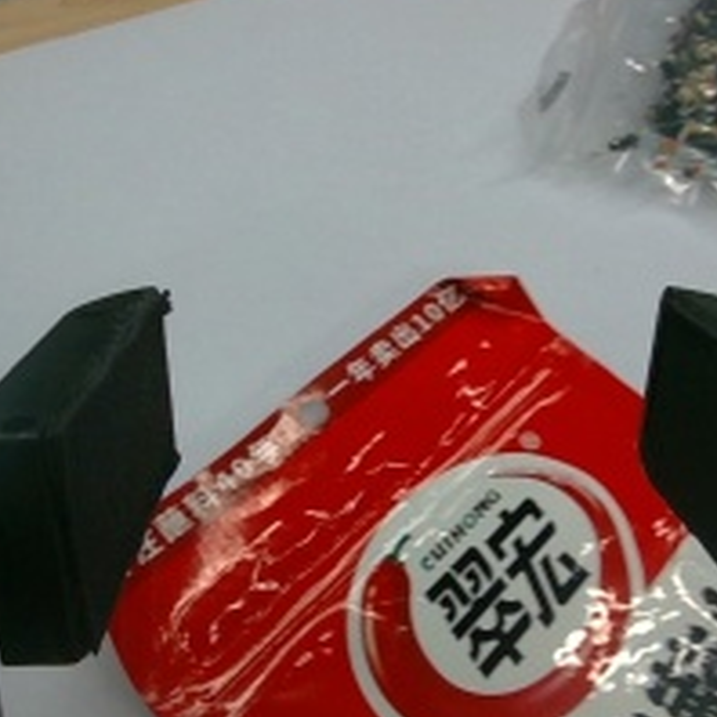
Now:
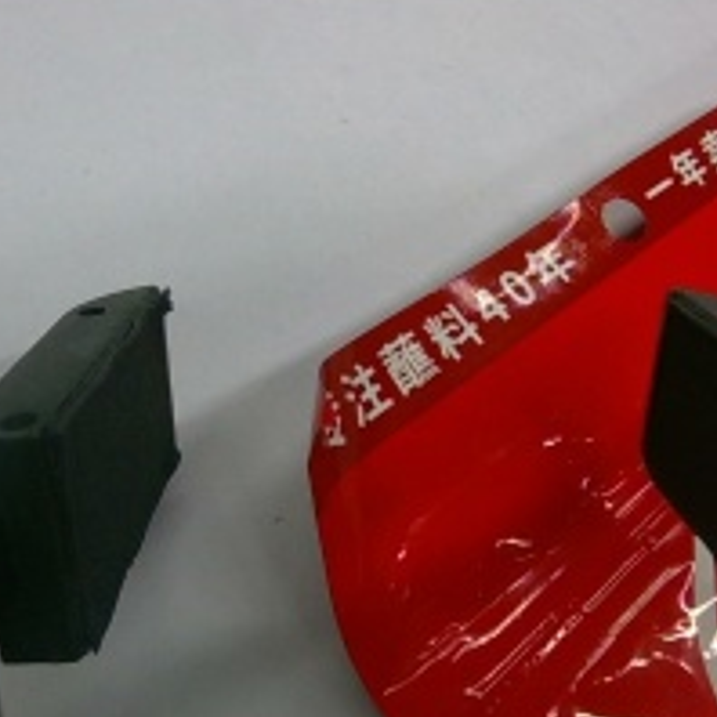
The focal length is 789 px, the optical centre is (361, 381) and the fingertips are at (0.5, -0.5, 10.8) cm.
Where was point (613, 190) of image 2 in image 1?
[307, 394]
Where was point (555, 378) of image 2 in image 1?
[265, 520]
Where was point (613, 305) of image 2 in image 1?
[307, 472]
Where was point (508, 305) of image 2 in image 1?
[236, 480]
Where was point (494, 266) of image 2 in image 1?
[227, 458]
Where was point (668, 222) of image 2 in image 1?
[345, 409]
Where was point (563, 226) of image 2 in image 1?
[273, 424]
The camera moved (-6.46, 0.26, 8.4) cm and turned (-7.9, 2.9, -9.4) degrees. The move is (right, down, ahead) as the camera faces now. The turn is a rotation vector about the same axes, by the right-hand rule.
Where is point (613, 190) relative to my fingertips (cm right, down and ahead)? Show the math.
Match in image 1: (307, 394)
Lens distortion: small
With the camera's turn undone = (307, 394) rotated by (7.9, -2.9, 9.4) degrees = (274, 273)
Disparity in x = 274 - 613 = -339 px
Pixels from centre = 274 - 361 = -87 px
Depth = (focal length * move right - pixels from centre * move ahead) / disparity = (789 * (-6.46) - (-87) * 8.4) / (-339) = (-5096.94 - (-730.8)) / (-339) = -4366.14 / (-339) = 12.9 cm
Right of the camera = (x - centre x) * depth / focal length = (613 - 361) * 12.9 / 789 = 4.1 cm
Down from the camera = (y - centre y) * depth / focal length = (190 - 381) * 12.9 / 789 = -3.1 cm
Offset = (right, down, depth) - fingertips = (4.1, -3.1, 12.9) - (0.5, -0.5, 10.8) = (3.6, -2.6, 2.1) cm
Would closing now pinch that exact spot? no
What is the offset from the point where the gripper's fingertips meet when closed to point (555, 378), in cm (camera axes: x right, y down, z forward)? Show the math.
Match in image 1: (265, 520)
Lens distortion: small
With the camera's turn undone = (265, 520) rotated by (7.9, -2.9, 9.4) degrees = (213, 390)
Disparity in x = 213 - 555 = -342 px
Pixels from centre = 213 - 361 = -148 px
Depth = (focal length * move right - pixels from centre * move ahead) / disparity = (789 * (-6.46) - (-148) * 8.4) / (-342) = (-5096.94 - (-1243.2)) / (-342) = -3853.74 / (-342) = 11.3 cm
Right of the camera = (x - centre x) * depth / focal length = (555 - 361) * 11.3 / 789 = 2.8 cm
Down from the camera = (y - centre y) * depth / focal length = (378 - 381) * 11.3 / 789 = 0.0 cm
Offset = (right, down, depth) - fingertips = (2.8, 0.0, 11.3) - (0.5, -0.5, 10.8) = (2.3, 0.5, 0.5) cm
Would closing now pinch that exact spot? maybe
